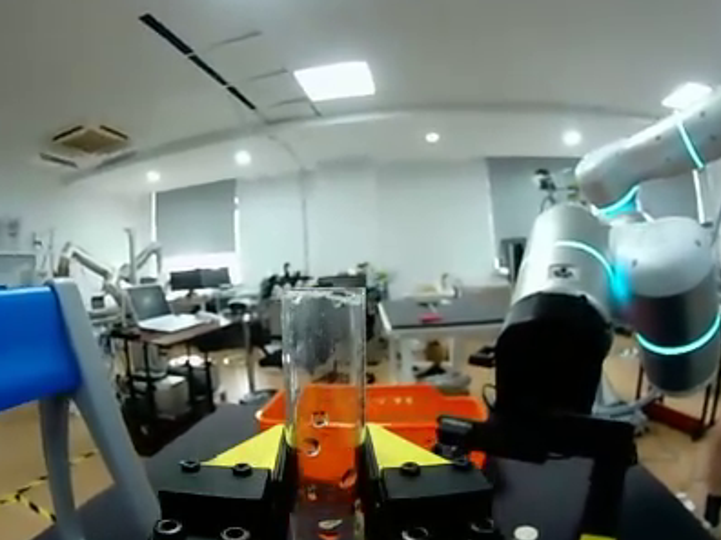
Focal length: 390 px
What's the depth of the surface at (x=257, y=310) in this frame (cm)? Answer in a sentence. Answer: Relative to the camera, the surface at (x=257, y=310) sits at a depth of 252.1 centimeters.
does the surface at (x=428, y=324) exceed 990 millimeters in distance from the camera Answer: yep
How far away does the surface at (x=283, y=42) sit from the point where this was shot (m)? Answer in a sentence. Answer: The surface at (x=283, y=42) appears at a camera distance of 2.339 meters.
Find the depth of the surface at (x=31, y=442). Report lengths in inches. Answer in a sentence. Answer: The depth of the surface at (x=31, y=442) is 64.3 inches.
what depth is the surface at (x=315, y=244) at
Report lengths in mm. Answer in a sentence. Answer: The surface at (x=315, y=244) sits 5302 millimeters from the camera.
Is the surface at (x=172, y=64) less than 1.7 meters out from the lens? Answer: nope
